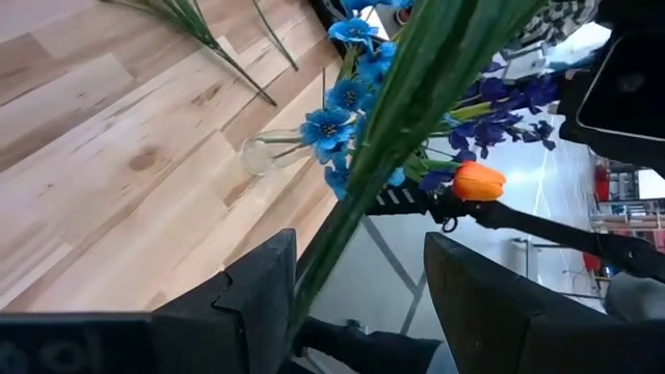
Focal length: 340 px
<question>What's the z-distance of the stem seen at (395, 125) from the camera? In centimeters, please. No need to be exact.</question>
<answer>9 centimeters</answer>
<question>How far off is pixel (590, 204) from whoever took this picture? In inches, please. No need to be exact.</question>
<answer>229 inches</answer>
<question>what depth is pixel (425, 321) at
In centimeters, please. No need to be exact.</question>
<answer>234 centimeters</answer>
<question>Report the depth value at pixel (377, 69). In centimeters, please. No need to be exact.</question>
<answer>24 centimeters</answer>
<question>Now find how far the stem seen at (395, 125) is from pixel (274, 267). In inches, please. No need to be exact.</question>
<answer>2 inches</answer>
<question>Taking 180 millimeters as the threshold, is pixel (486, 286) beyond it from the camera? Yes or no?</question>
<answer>no</answer>
